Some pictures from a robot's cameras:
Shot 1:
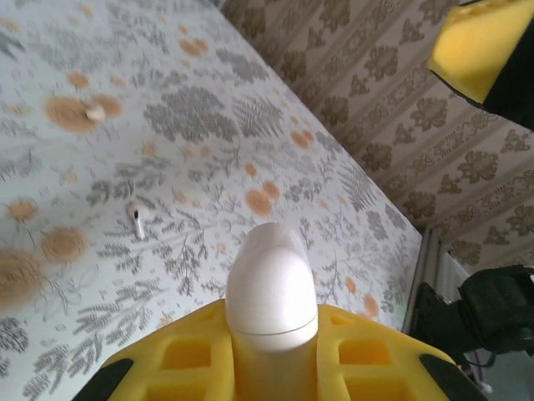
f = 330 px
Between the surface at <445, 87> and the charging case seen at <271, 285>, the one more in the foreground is the charging case seen at <271, 285>.
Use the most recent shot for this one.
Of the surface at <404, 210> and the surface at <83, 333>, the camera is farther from the surface at <404, 210>.
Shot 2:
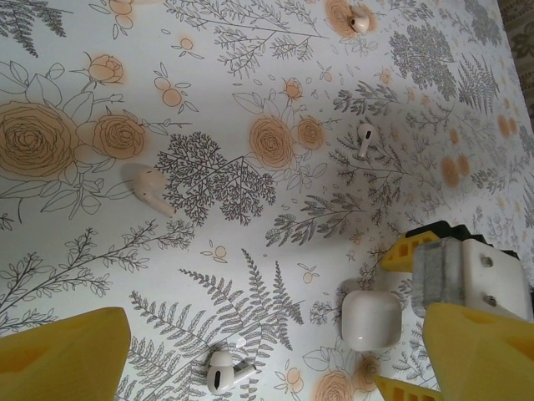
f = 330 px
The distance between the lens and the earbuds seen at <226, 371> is 184 millimeters.
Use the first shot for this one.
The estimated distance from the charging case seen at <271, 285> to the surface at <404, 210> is 730 millimeters.
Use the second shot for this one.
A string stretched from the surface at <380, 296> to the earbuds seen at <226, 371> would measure 130 millimeters.
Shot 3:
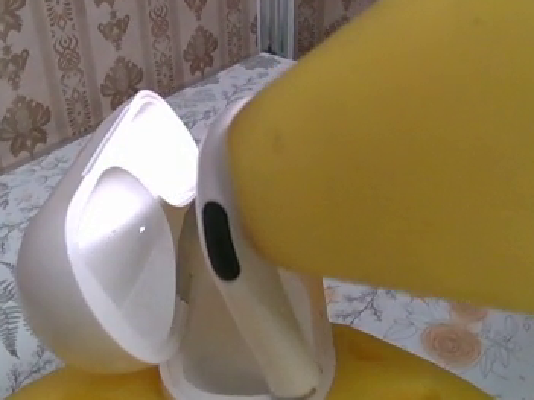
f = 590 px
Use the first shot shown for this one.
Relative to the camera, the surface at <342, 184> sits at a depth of 584 millimeters.
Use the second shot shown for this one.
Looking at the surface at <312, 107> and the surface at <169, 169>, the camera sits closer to the surface at <169, 169>.
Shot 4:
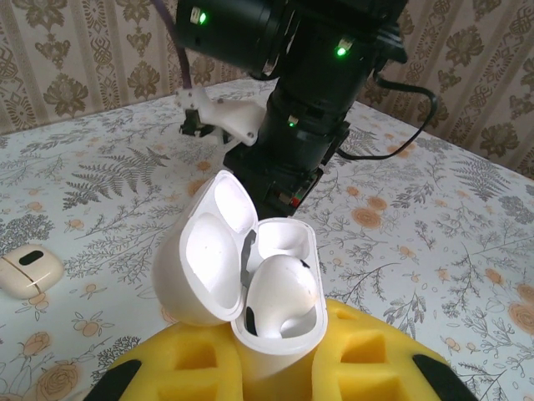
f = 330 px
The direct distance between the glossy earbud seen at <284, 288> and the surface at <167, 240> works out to 25 millimeters.
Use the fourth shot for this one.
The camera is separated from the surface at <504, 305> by 354 millimeters.
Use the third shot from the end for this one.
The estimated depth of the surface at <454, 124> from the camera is 420 millimeters.
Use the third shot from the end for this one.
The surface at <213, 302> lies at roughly 198 millimeters from the camera.
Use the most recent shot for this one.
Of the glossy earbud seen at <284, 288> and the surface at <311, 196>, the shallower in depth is the glossy earbud seen at <284, 288>.
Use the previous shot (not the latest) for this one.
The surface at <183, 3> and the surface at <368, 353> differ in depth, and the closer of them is the surface at <368, 353>.
